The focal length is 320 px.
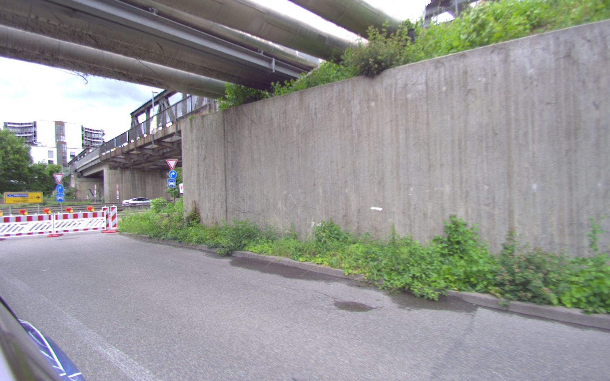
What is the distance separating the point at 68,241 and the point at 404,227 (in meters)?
14.2

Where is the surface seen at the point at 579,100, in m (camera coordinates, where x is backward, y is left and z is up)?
(-4.53, -3.99, 1.23)

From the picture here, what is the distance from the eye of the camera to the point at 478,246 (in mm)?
5288

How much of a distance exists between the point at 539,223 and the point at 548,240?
0.85 ft

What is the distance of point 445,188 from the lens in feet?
18.8

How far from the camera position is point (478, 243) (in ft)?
14.6

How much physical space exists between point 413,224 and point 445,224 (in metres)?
0.61

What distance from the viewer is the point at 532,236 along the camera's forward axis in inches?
195

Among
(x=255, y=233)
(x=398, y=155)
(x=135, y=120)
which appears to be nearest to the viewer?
(x=398, y=155)

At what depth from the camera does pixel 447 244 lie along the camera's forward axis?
5.68 m

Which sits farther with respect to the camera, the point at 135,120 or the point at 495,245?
the point at 135,120

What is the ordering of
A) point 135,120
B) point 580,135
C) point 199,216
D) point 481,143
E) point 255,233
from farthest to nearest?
point 135,120
point 199,216
point 255,233
point 481,143
point 580,135

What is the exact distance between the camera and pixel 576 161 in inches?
179

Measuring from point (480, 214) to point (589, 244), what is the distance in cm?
141

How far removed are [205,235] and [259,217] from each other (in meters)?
1.63

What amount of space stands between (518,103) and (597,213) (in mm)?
1888

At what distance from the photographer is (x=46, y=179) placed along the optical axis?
58916 millimetres

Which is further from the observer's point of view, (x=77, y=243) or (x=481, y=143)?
(x=77, y=243)

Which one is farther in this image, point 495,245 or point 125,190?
point 125,190

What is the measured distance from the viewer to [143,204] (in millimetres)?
40926

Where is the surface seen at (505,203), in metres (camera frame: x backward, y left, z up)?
(-5.17, -3.35, -0.22)

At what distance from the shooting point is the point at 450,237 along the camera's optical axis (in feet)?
18.5

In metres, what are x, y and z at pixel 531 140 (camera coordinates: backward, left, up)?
(-4.91, -3.58, 0.74)
